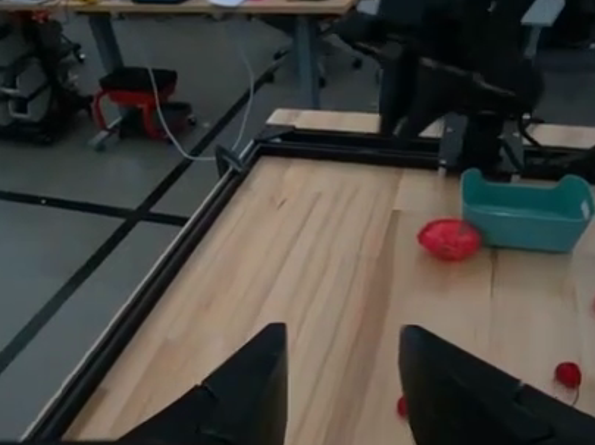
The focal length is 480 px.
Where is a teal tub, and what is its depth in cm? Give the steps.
Position in the image: (529, 218)
Edges: (463, 207), (592, 215)
Size in pixels = sqrt((592 - 463)^2 + (215 - 207)^2) = 129 px
Physical size: about 15.1 cm
Distance from the camera = focal length * physical size / size in pixels = 480 * 15.1 / 129 = 56.2 cm
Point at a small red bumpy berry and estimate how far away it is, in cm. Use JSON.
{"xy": [566, 372], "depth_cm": 45.6}
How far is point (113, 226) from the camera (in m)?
2.232
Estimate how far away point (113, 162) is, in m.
2.719
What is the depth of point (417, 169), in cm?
76.9
